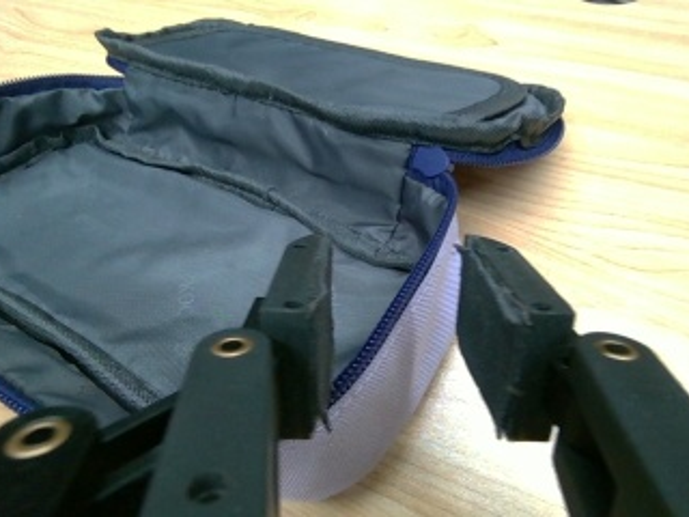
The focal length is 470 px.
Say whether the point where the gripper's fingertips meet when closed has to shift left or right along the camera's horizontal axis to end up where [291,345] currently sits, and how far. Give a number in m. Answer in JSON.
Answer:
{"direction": "left", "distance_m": 0.021}

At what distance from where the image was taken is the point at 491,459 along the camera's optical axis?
0.434 ft

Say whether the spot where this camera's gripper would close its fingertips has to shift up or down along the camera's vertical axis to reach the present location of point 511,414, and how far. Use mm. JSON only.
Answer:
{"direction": "down", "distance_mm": 17}

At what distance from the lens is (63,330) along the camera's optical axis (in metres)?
0.172

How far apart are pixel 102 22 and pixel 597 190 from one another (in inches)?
13.31

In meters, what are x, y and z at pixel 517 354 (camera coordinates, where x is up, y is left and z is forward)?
(-0.015, -0.028, 0.074)

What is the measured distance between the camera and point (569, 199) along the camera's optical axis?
18.8 centimetres

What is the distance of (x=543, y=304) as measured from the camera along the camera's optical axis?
0.074 meters

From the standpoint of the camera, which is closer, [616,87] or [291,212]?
[291,212]

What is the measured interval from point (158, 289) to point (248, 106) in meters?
0.081

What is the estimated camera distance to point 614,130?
0.211 meters

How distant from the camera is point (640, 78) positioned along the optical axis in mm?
233

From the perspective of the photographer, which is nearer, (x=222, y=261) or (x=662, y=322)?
(x=662, y=322)

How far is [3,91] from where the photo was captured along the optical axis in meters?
0.223

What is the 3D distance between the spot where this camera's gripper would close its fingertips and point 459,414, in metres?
0.054

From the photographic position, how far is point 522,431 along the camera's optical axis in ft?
0.255

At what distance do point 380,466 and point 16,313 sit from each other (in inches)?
5.77

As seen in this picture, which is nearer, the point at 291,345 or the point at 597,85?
the point at 291,345

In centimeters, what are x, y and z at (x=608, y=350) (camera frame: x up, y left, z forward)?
(-1.4, -4.1, 7.0)

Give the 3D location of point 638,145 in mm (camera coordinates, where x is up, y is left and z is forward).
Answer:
(50, -131, 203)

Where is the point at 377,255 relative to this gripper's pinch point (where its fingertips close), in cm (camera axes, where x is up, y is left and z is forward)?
(1.0, 0.0, 5.6)

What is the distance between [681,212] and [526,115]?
0.079 metres

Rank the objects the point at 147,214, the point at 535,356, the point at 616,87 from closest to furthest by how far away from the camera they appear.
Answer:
the point at 535,356, the point at 147,214, the point at 616,87

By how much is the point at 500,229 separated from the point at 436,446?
0.290 feet

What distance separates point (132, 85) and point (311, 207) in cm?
10.7

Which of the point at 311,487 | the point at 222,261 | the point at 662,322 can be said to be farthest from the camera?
the point at 222,261

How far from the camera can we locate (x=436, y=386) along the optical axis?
0.483 feet
